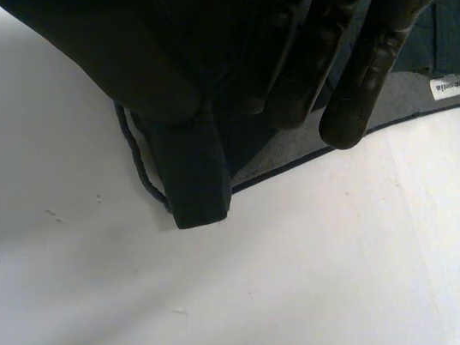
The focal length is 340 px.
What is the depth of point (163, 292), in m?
0.137
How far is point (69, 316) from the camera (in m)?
0.119
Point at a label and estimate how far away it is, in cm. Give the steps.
Position in the image: (452, 87)
Edge pixels: (449, 75), (454, 96)
Span in the image = sqrt((454 - 449)**2 + (96 - 75)**2) = 22 px
Actual span ~ 1.9 cm
Depth = focal length * actual span / span in the image = 340 * 1.9 / 22 = 29.4 cm
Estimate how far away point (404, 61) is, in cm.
25.4
